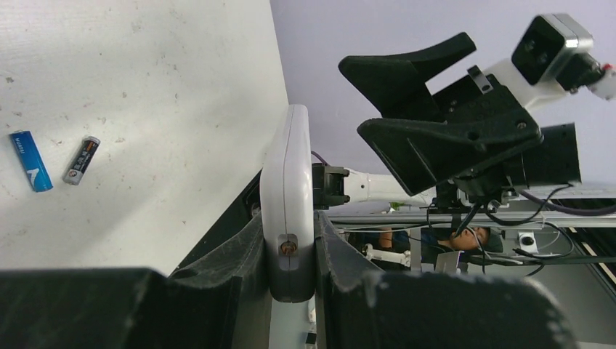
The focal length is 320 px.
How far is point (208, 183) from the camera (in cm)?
43.0
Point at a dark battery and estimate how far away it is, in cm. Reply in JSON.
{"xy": [84, 156], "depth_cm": 24.9}
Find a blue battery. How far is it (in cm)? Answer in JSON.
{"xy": [22, 138], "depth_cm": 20.9}
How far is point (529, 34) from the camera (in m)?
0.249
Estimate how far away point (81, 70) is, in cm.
25.8
